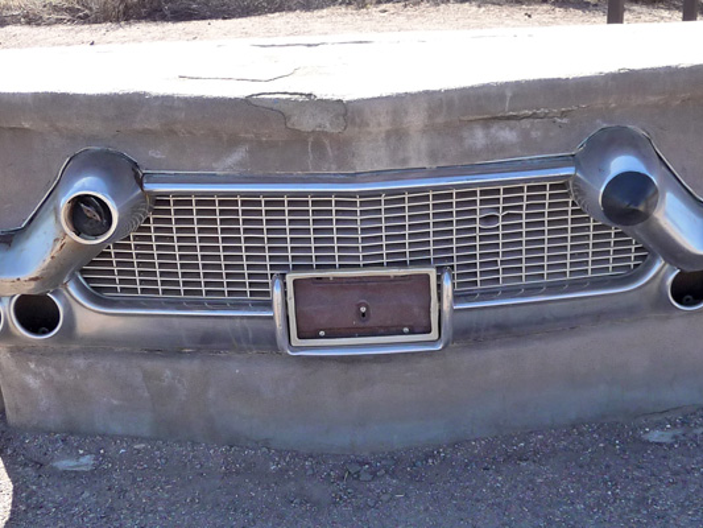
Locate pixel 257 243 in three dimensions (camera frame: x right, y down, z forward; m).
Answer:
(-0.29, -0.06, 3.00)

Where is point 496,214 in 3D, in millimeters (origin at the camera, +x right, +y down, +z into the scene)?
(444, -151, 2990)

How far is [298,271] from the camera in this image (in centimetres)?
298

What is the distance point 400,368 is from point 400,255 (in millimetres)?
440

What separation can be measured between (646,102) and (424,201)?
740 millimetres

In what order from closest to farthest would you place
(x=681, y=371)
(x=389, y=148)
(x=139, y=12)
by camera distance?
(x=389, y=148), (x=681, y=371), (x=139, y=12)

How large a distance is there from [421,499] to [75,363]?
48.9 inches

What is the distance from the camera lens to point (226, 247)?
303cm

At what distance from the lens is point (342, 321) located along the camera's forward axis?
303 cm

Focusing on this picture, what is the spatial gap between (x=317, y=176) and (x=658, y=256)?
1.11 metres

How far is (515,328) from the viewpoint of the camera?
3141mm

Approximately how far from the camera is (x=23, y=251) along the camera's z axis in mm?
3011

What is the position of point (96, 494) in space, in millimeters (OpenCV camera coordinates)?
(-819, 741, 3162)

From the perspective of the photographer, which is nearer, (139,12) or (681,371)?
(681,371)

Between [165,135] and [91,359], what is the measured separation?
0.86 m

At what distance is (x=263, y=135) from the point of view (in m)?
2.85

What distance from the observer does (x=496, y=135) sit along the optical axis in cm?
292

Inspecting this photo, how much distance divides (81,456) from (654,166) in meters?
2.10

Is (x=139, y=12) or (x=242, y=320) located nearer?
(x=242, y=320)

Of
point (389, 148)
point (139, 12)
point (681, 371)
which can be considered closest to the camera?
point (389, 148)

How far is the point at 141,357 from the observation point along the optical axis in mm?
3258

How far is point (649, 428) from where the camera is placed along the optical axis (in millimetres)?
3370

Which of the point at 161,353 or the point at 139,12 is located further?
the point at 139,12
